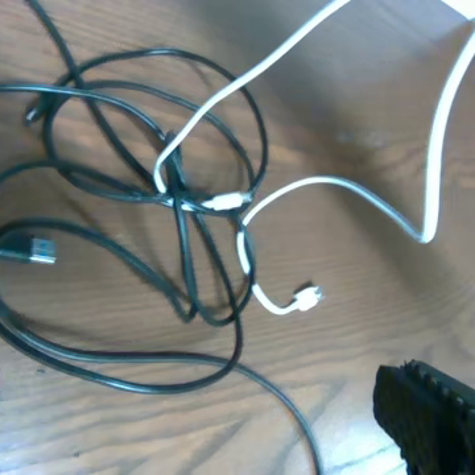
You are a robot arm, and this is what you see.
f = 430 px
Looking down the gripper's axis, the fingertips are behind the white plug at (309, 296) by 8.8 in.
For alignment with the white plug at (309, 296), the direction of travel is right.
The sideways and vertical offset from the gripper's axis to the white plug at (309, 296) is 3.9 in to the right and 4.9 in down.
